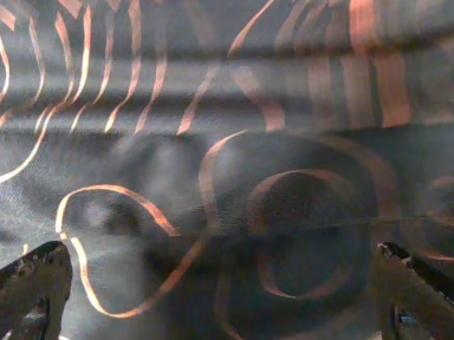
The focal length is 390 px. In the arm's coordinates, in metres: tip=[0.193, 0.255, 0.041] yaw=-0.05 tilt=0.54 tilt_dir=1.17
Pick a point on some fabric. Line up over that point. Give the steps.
Fabric: at (166, 92)
Spot straight below the gripper: (201, 235)
Error right in the picture ~ -0.012 m
Error up in the picture ~ 0.045 m
Picture right, in the arm's axes = (cos(yaw), sin(yaw)) = (cos(-0.05), sin(-0.05)) = (0.999, -0.050)
Picture up, in the arm's axes = (-sin(yaw), cos(yaw)) = (0.050, 0.999)
Move = error right * picture right + error up * picture up = -0.012 * (0.999, -0.050) + 0.045 * (0.050, 0.999) = (-0.010, 0.046) m
New position = tip + move = (0.193, 0.255) + (-0.010, 0.046) = (0.183, 0.301) m
Distance to move = sqrt((-0.010)**2 + 0.046**2) = 0.047 m
Lined up to begin with (within 0.02 m)? 0.047 >= 0.02, so no
